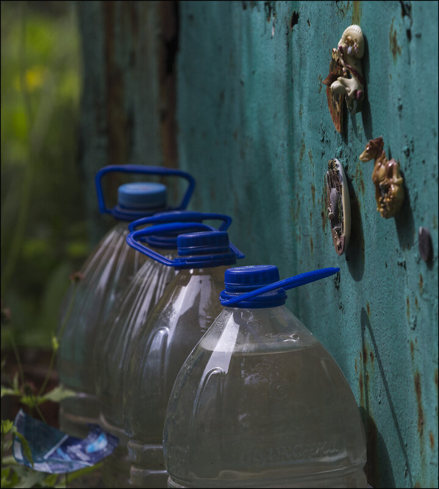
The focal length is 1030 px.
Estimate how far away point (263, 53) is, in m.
0.946
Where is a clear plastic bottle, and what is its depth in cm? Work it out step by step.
Pixel: (103, 291)
Edges: (61, 428), (143, 166)
Size in the image = sqrt((143 - 61)**2 + (428 - 166)**2) = 275 px
True size ~ 29.7 cm
Depth = focal length * true size / size in the image = 1030 * 29.7 / 275 = 111.2 cm
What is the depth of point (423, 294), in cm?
65.2
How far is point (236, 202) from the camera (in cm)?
107.6
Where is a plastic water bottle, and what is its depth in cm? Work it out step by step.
Pixel: (128, 333)
Edges: (106, 486), (170, 213)
Size in the image = sqrt((170 - 106)**2 + (486 - 213)**2) = 280 px
True size ~ 26.0 cm
Depth = focal length * true size / size in the image = 1030 * 26.0 / 280 = 95.6 cm
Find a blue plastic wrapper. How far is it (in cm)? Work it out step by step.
Pixel: (60, 446)
Edges: (14, 441), (111, 452)
Size in the image = sqrt((111 - 14)**2 + (452 - 441)**2) = 98 px
True size ~ 9.0 cm
Depth = focal length * true size / size in the image = 1030 * 9.0 / 98 = 94.6 cm
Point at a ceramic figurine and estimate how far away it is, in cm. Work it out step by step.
Pixel: (345, 75)
Edges: (338, 131), (354, 24)
Size in the image = sqrt((354 - 338)**2 + (131 - 24)**2) = 108 px
True size ~ 7.6 cm
Depth = focal length * true size / size in the image = 1030 * 7.6 / 108 = 72.5 cm
